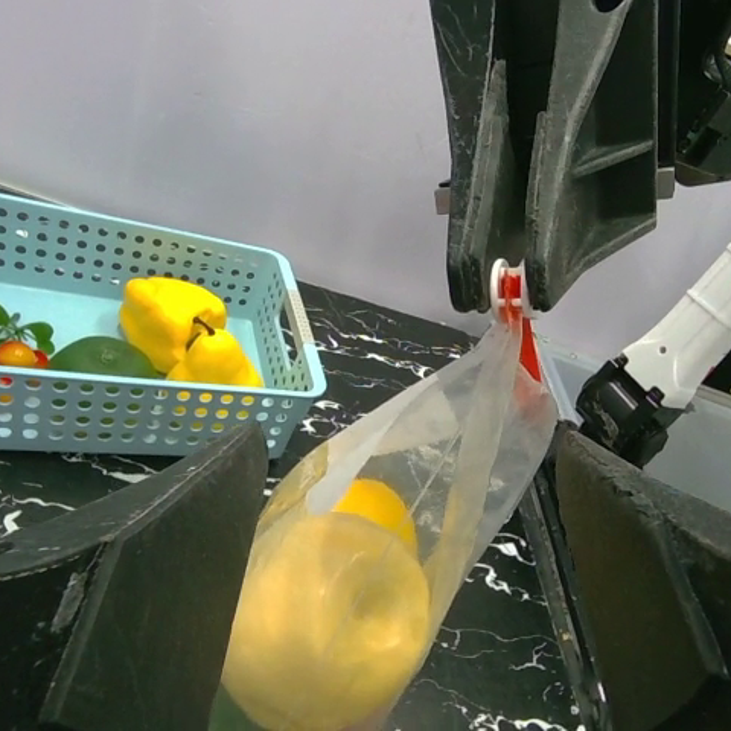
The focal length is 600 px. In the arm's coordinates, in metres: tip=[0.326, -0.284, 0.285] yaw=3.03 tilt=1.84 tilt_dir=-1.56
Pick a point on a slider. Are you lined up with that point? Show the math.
Slider: at (506, 288)
Where the gripper would land if it went straight down: below the image
Gap right in the image ≈ 0.005 m
Gap up in the image ≈ 0.010 m
Image right, in the arm's axes = (cos(yaw), sin(yaw)) = (cos(3.03), sin(3.03)) = (-0.994, 0.111)
Image up, in the arm's axes = (-sin(yaw), cos(yaw)) = (-0.111, -0.994)
Move = gap right × image right + gap up × image up = 0.005 × (-0.994, 0.111) + 0.010 × (-0.111, -0.994) = (-0.006, -0.009) m
New position = tip + move = (0.326, -0.284) + (-0.006, -0.009) = (0.320, -0.293) m
Length of the move = √((-0.006)² + (-0.009)²) = 0.011 m
Lined up (within 0.02 m)? 0.011 < 0.02, so yes
